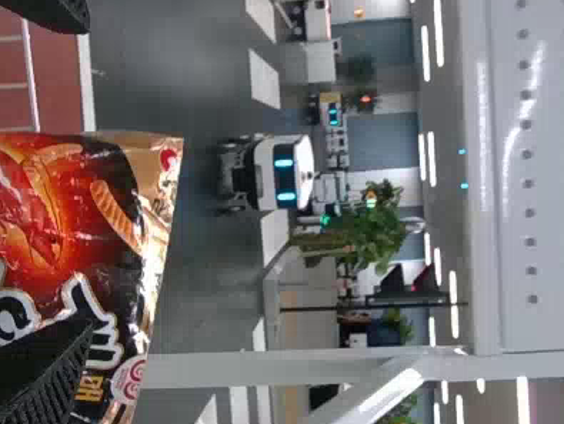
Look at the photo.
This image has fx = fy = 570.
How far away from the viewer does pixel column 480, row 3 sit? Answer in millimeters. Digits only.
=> 283
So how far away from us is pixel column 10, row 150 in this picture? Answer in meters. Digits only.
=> 0.278
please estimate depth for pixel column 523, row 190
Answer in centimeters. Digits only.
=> 29.6
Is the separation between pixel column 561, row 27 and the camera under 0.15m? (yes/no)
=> no
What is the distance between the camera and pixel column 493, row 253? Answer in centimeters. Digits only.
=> 30.6
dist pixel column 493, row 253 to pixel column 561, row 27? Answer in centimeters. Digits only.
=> 12.6
